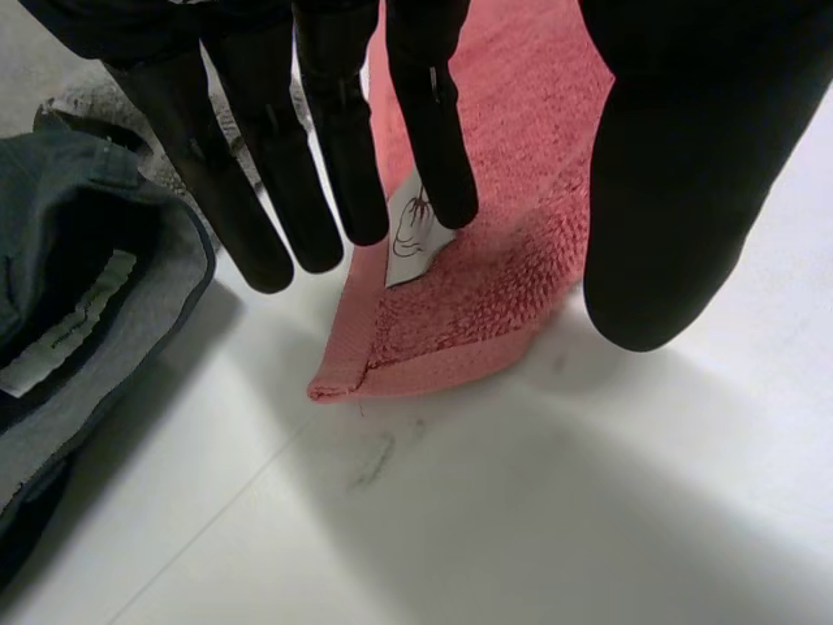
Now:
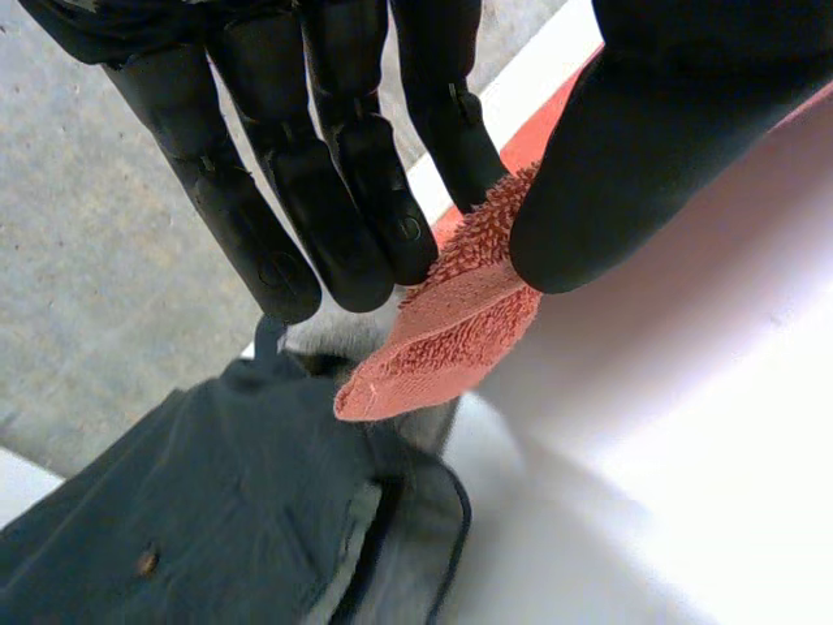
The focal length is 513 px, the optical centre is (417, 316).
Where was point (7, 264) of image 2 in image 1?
out of view
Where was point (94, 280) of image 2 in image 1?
out of view
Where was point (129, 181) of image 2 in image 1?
out of view
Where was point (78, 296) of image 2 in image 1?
out of view
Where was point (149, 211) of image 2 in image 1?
out of view
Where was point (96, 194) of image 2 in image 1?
out of view
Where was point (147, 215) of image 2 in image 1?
out of view
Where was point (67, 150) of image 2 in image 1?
out of view
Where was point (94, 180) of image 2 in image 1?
out of view
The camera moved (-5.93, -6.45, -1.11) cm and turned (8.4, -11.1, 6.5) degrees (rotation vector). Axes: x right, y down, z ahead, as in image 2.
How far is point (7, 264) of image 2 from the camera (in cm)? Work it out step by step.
Match in image 1: out of view, so can't triangulate
Depth ≈ 50.7 cm
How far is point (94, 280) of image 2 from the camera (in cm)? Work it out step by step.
Match in image 1: out of view, so can't triangulate
Depth ≈ 54.5 cm
